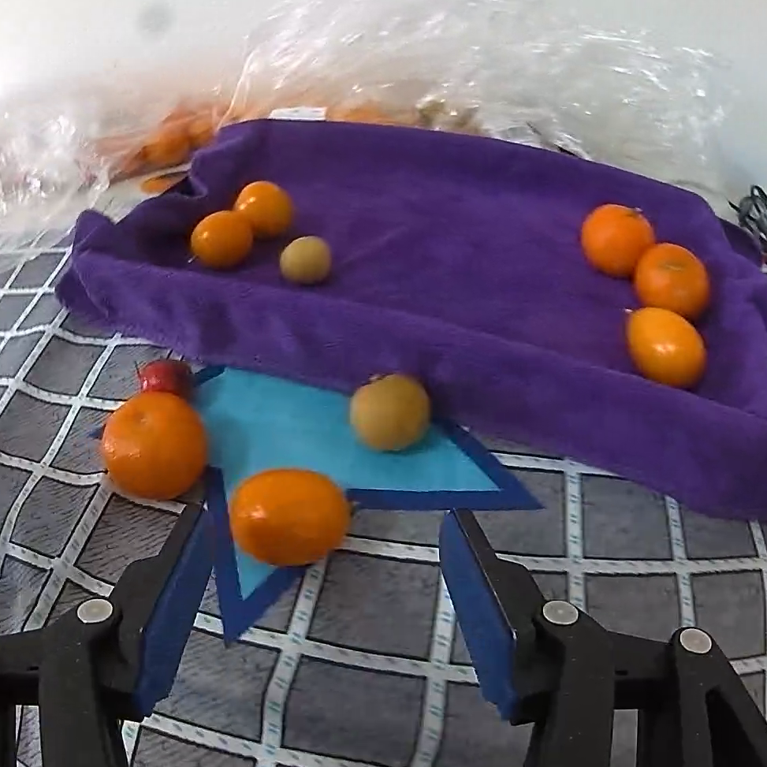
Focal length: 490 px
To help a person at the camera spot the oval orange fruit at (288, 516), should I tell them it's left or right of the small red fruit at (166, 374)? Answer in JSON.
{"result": "right"}
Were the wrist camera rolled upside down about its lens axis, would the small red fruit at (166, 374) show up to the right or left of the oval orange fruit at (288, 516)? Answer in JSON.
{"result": "right"}
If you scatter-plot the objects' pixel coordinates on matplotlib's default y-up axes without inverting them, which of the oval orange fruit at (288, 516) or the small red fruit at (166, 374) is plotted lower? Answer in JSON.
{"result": "the small red fruit"}
